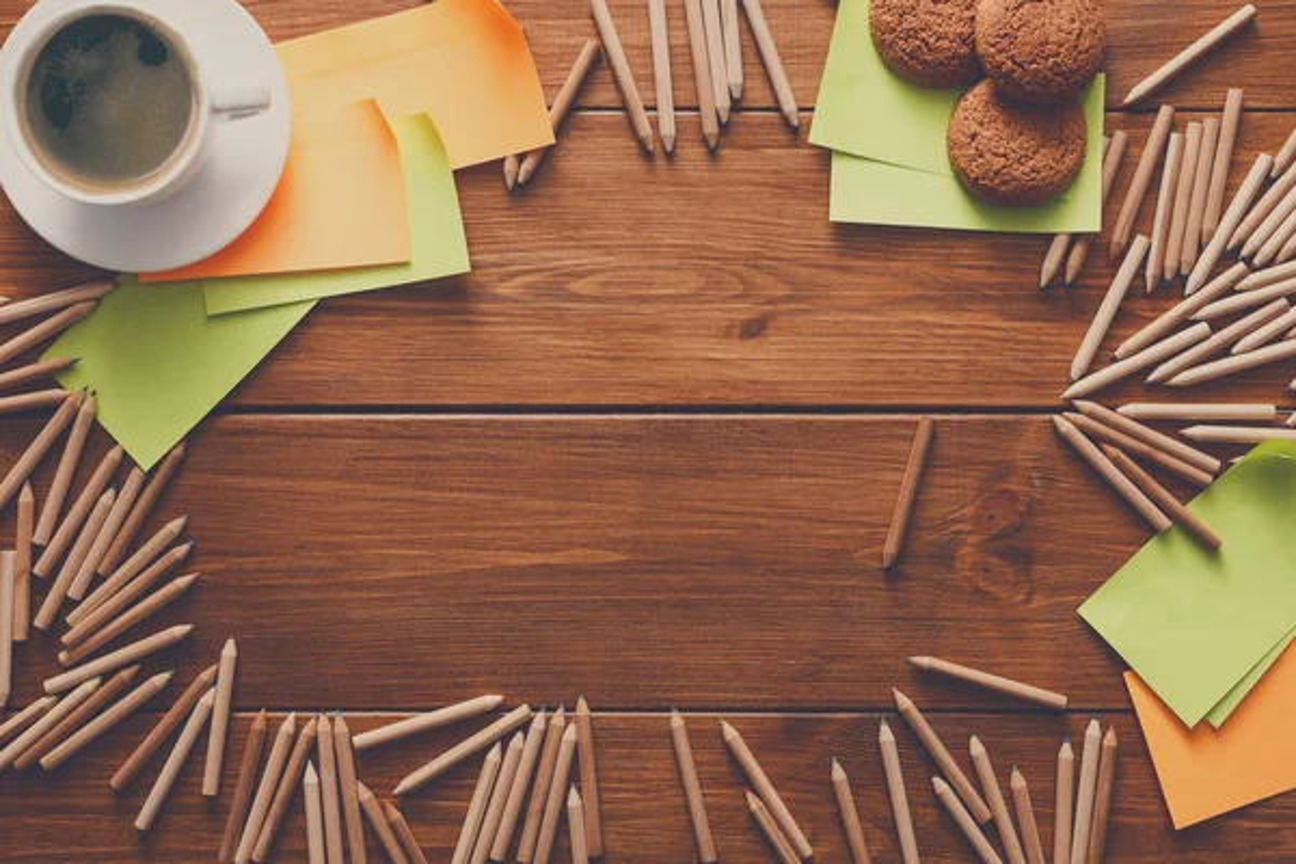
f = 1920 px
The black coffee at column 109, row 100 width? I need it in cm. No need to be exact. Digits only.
7

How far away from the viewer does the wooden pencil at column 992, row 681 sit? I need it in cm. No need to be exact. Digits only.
93

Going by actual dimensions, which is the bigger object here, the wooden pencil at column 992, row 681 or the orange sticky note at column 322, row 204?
orange sticky note

